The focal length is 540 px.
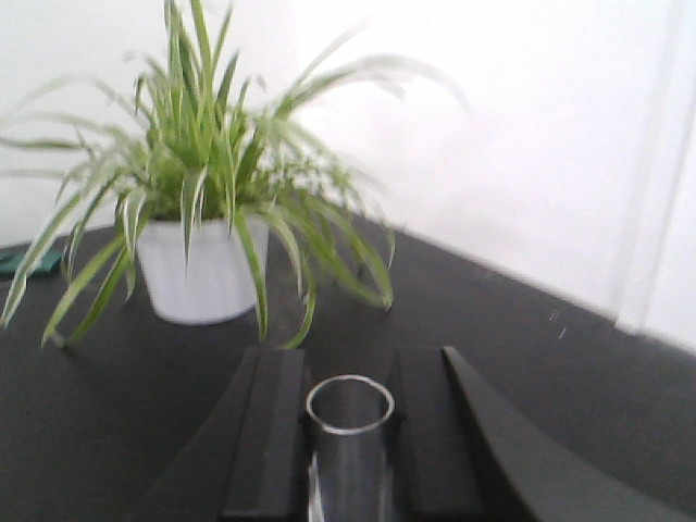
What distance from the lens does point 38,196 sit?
881 millimetres

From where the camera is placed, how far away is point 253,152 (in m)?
0.591

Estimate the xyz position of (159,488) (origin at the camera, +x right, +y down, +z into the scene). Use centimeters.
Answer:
(-2.6, 3.3, 7.4)

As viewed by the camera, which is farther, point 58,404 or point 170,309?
point 170,309

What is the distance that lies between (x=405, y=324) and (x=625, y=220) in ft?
0.938

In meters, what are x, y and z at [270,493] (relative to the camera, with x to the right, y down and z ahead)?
(-0.011, 0.034, 0.075)

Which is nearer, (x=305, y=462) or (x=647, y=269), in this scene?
(x=305, y=462)

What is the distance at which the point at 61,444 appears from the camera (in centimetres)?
45.9

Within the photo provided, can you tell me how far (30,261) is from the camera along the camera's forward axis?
46.4 centimetres

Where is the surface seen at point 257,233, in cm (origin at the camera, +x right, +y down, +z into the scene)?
(-10.9, -1.4, 63.5)

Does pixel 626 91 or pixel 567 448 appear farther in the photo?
pixel 626 91

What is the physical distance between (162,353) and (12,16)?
0.576 metres

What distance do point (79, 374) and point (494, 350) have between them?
1.439 ft

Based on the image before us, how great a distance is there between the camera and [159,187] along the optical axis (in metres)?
0.570

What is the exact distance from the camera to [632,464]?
44.5 centimetres

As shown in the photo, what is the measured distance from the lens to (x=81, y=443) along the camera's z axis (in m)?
0.461

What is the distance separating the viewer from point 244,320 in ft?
2.147

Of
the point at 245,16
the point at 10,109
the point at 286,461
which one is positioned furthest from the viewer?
the point at 245,16

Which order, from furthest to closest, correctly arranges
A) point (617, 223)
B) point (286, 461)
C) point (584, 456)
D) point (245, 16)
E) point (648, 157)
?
point (245, 16), point (617, 223), point (648, 157), point (584, 456), point (286, 461)

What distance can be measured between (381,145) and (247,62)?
31.1cm

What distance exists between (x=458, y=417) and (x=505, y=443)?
15 millimetres

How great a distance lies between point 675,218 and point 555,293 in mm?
186

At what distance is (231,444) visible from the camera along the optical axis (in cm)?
8.6
